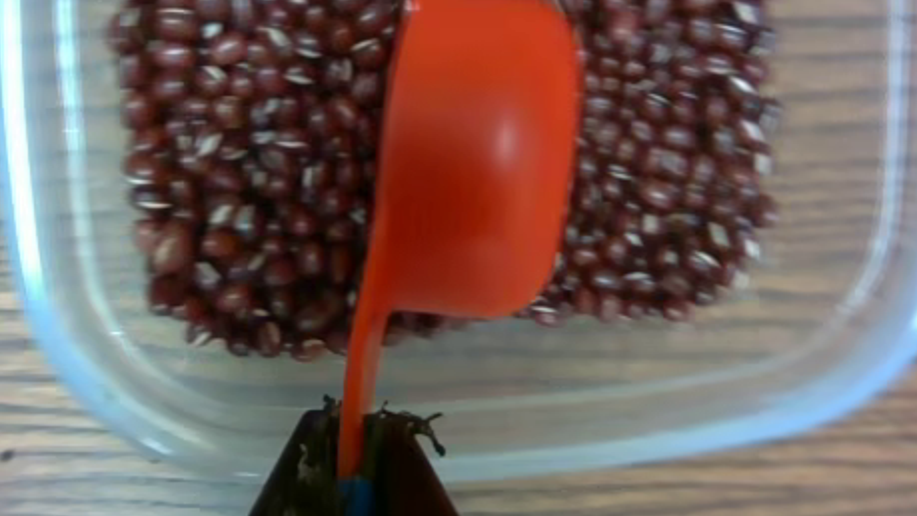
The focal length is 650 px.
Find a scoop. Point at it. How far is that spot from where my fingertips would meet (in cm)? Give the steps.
Where the fingertips would meet: pixel (369, 447), depth ≈ 9.5 cm
Scoop: pixel (484, 89), depth ≈ 9.7 cm
Ahead = object depth - fingertip depth = 9.7 - 9.5 = 0.2 cm
Right of the fingertips ≈ 1.7 cm
Down from the fingertips ≈ -5.3 cm
Straight-line distance = sqrt(ahead^2 + right^2 + down^2) = sqrt(0.2^2 + 1.7^2 + (-5.3)^2) = 5.6 cm
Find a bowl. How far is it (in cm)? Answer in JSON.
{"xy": [582, 395], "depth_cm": 18.5}
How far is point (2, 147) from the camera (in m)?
0.162
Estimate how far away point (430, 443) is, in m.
0.181
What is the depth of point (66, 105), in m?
0.162
